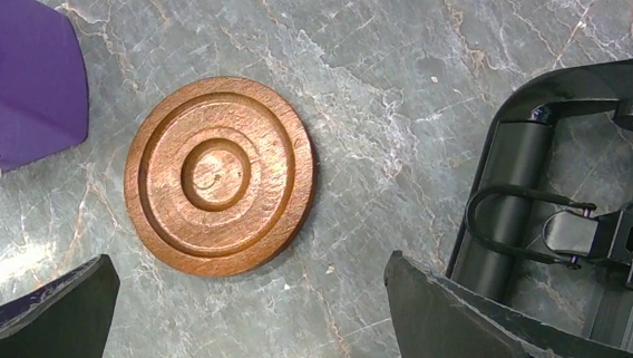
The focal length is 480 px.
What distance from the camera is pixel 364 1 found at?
271mm

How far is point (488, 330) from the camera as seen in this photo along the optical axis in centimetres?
9.0

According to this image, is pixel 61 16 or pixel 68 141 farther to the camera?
pixel 61 16

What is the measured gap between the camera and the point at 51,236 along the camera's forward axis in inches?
10.98

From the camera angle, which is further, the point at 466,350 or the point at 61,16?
the point at 61,16

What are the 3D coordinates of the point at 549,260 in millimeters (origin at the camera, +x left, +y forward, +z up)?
(-93, 204, -33)

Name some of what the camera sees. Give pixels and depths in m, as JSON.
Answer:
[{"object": "dark wood coaster", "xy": [220, 175], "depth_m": 0.260}]

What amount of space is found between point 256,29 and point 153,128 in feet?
0.27

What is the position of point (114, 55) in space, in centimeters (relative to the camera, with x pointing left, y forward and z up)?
(12.8, 29.5, 7.8)

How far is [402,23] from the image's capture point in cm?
26.5

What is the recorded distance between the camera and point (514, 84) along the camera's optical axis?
249mm

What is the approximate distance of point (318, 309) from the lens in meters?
0.24

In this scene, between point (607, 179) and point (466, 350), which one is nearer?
point (466, 350)

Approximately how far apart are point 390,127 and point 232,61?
9.8cm

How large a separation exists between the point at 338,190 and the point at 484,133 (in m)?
0.07

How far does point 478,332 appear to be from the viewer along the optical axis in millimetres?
91

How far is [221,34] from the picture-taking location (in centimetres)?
28.4

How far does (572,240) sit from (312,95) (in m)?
0.14
